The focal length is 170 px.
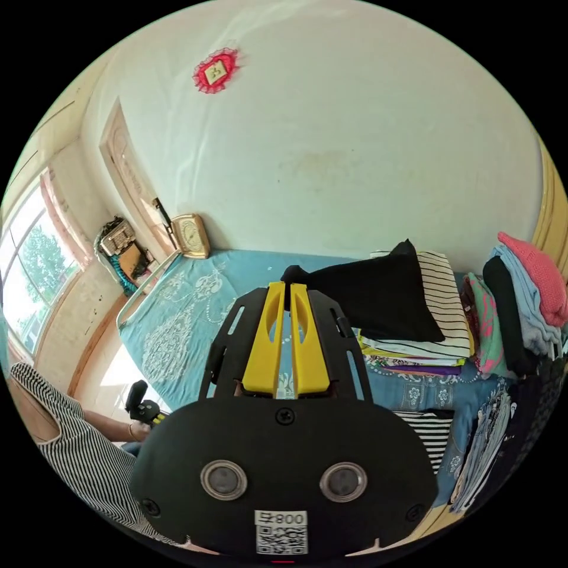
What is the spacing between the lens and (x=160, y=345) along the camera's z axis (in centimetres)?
75.7

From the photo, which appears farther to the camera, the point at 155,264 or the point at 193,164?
the point at 155,264

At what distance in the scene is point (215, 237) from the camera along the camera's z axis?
116.4 cm

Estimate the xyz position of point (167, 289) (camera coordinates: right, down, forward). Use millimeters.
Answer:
(-909, 3, 1102)

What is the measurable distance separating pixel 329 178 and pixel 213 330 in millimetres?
840

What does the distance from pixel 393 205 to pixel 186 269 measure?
55.60 inches

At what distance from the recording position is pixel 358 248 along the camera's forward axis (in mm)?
770

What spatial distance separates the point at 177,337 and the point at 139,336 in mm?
438

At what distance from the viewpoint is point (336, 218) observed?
706 mm

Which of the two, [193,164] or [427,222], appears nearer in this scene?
[427,222]

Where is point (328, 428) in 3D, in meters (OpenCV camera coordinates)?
(0.014, 0.044, 0.041)

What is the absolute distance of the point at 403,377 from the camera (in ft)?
1.330

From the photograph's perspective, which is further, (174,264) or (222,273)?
(174,264)

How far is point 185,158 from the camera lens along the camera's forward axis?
71.0 cm

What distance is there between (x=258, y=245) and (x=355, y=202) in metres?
0.640

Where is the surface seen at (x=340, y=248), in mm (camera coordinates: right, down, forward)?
(290, -212, 816)

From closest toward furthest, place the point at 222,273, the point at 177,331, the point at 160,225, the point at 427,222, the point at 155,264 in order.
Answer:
the point at 427,222 < the point at 177,331 < the point at 222,273 < the point at 160,225 < the point at 155,264

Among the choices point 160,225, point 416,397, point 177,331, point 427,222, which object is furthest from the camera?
point 160,225

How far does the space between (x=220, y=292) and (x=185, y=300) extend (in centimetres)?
28.4

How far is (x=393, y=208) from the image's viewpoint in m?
0.553

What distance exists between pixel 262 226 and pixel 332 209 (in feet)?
1.342

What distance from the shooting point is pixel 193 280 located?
3.525 ft

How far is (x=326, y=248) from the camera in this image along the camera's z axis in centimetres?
85.2
